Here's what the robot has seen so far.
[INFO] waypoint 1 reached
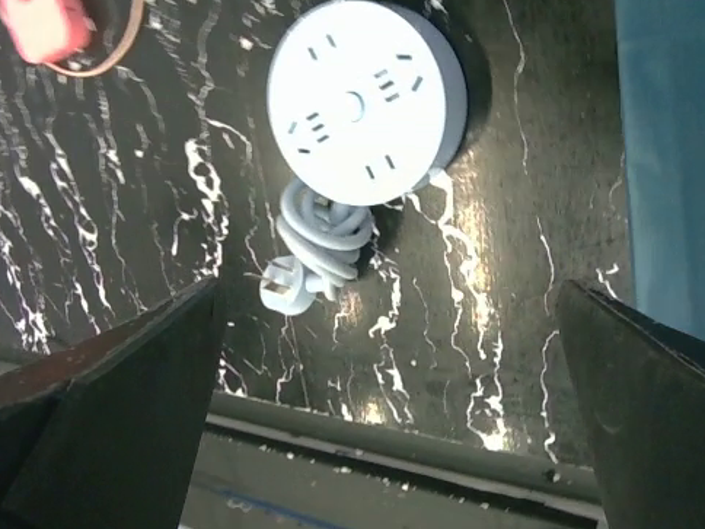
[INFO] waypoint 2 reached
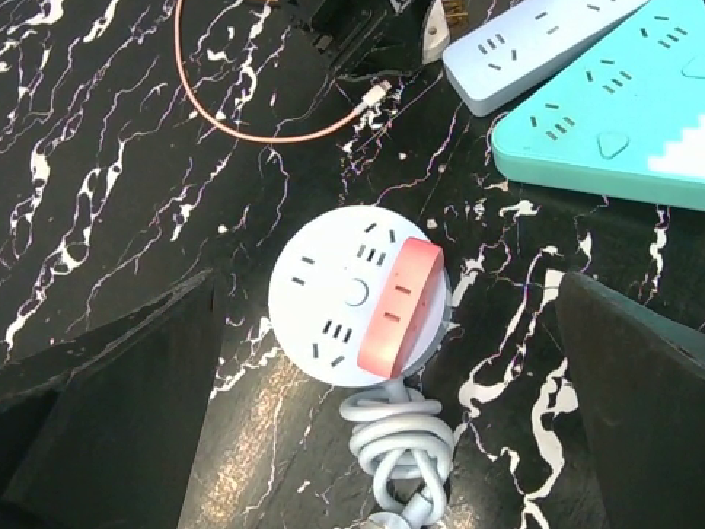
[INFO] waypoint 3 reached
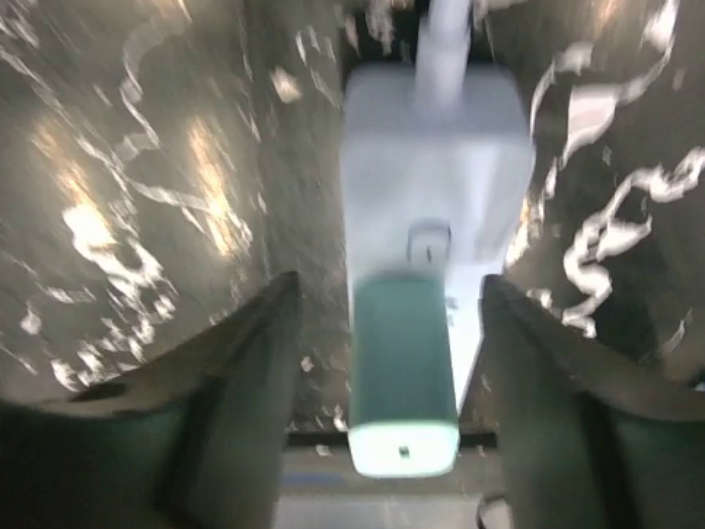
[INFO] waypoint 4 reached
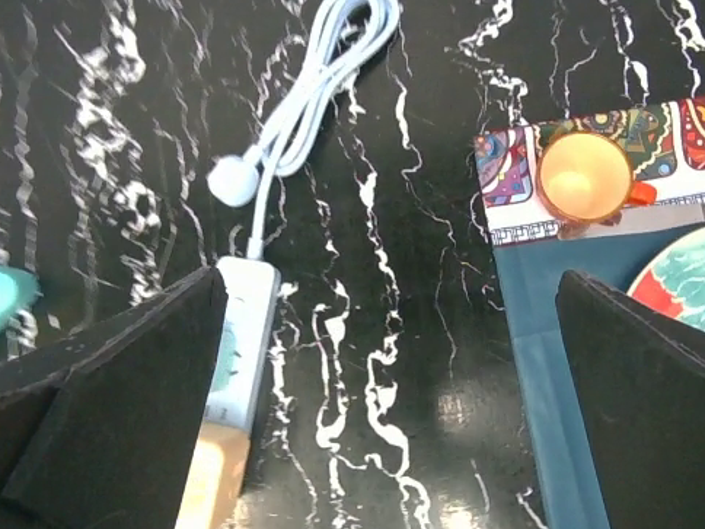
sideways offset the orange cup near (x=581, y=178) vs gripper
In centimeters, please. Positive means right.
+12.9

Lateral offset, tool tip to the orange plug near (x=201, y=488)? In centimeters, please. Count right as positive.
-11.2

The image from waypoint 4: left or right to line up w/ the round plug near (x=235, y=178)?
left

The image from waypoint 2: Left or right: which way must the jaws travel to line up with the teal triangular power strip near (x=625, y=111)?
right

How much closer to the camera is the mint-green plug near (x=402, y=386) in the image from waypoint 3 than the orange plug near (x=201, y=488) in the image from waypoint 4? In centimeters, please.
19.5

